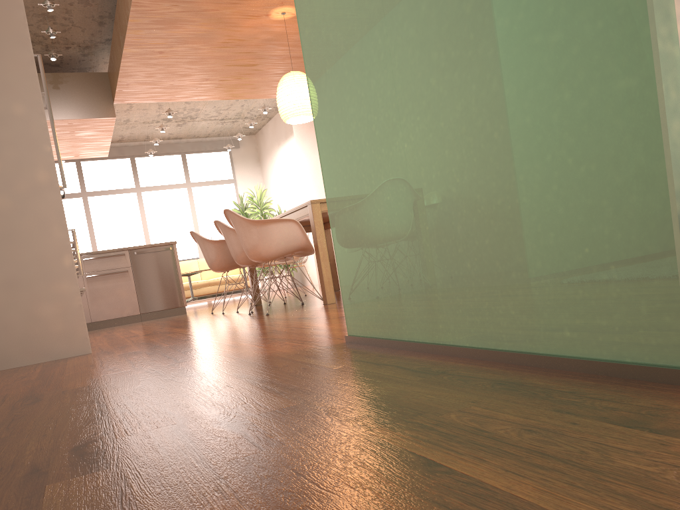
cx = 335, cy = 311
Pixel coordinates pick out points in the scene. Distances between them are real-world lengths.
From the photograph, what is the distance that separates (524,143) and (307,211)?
11.5 ft

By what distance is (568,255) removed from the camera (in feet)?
3.73

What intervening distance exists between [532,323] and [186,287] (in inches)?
380

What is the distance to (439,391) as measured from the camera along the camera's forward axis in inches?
46.6

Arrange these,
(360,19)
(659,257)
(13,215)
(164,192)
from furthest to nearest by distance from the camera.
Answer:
(164,192), (13,215), (360,19), (659,257)

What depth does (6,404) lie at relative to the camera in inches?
78.3

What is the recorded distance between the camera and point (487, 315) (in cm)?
140

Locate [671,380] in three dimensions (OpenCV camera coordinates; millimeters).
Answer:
(558, 113, 973)

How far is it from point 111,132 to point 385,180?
755cm

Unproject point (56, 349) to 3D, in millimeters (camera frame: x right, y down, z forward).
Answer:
(-1651, 223, 3469)

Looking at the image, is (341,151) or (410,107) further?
(341,151)

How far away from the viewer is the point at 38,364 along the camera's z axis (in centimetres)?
333

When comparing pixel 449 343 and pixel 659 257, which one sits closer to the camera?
pixel 659 257

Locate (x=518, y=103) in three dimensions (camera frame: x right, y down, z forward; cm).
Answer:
(37, -42, 119)

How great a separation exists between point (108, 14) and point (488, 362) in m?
6.71

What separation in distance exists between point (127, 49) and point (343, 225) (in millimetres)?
5080

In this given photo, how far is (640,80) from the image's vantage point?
3.08 ft

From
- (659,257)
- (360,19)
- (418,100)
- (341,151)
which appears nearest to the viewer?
(659,257)

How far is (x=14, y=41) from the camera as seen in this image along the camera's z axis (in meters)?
3.37

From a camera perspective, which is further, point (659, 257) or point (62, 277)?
point (62, 277)

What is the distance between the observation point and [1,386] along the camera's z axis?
253cm

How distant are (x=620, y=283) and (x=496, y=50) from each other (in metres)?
0.55

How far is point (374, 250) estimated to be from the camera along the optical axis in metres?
1.85
